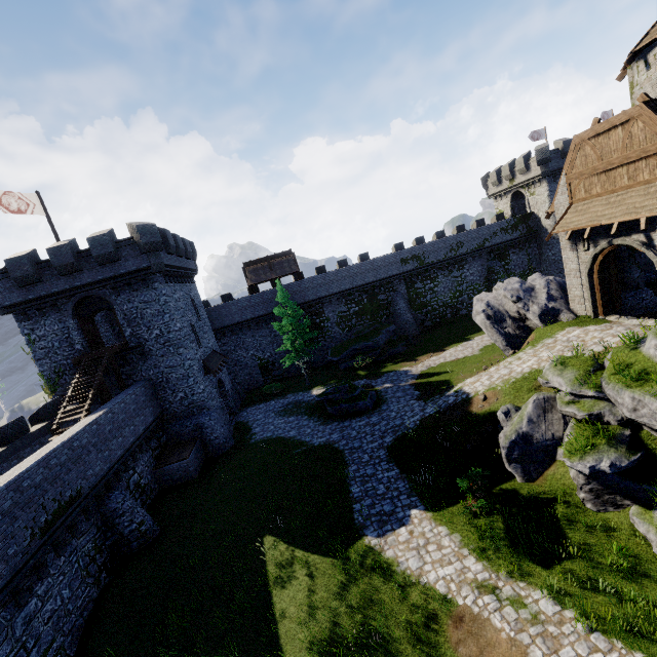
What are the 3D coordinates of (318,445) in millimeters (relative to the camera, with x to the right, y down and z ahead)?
(-618, 7382, 20812)

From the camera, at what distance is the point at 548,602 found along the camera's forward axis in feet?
29.8

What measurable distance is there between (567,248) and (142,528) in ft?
87.3

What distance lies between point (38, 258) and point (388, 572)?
89.5ft

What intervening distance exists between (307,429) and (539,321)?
16365 millimetres

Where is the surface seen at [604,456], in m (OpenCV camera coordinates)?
(8.64, 4.01, 10.30)

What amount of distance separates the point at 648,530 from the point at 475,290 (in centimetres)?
3546

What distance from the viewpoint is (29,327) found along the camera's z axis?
2236cm

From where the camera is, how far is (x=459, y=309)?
42.1m

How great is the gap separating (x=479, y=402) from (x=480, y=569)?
7.81 m

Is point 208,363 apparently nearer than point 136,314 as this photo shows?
No

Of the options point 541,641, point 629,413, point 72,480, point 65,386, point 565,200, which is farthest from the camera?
point 65,386

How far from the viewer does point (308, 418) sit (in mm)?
25516

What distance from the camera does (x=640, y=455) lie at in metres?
10.2

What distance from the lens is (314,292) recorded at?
38562 millimetres

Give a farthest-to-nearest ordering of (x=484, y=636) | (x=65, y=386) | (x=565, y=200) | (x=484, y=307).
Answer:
1. (x=65, y=386)
2. (x=484, y=307)
3. (x=565, y=200)
4. (x=484, y=636)

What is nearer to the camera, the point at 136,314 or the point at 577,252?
the point at 577,252

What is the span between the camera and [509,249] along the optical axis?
41875 mm

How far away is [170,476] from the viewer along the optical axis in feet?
70.4

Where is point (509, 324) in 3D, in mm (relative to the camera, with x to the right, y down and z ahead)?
(11462, -227, 20781)

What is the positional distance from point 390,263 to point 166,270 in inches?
983

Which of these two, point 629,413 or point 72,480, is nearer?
point 629,413

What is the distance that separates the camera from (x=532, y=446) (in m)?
13.2
